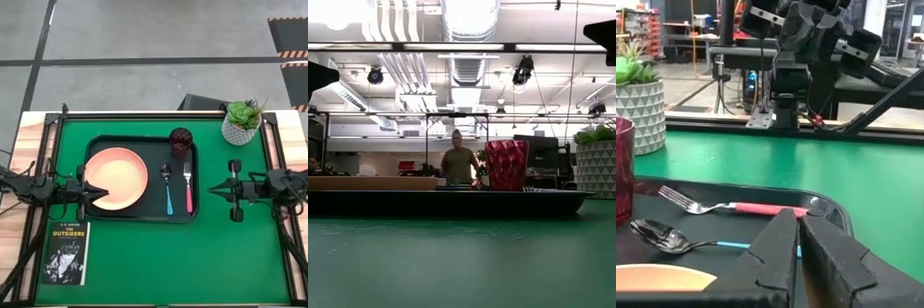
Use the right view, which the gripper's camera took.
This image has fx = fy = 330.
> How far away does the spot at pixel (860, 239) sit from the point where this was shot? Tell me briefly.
The camera sees the spot at pixel (860, 239) at a depth of 0.41 meters.
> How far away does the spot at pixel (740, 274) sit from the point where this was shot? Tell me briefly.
The camera sees the spot at pixel (740, 274) at a depth of 0.06 meters.
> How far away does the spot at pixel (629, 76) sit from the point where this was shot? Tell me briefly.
The camera sees the spot at pixel (629, 76) at a depth of 0.62 meters.
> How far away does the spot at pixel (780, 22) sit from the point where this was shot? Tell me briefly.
The camera sees the spot at pixel (780, 22) at a depth of 0.47 meters.
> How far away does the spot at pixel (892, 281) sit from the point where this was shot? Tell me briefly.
The camera sees the spot at pixel (892, 281) at a depth of 0.06 meters.
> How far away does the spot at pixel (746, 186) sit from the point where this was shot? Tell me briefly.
The camera sees the spot at pixel (746, 186) at a depth of 0.47 meters.
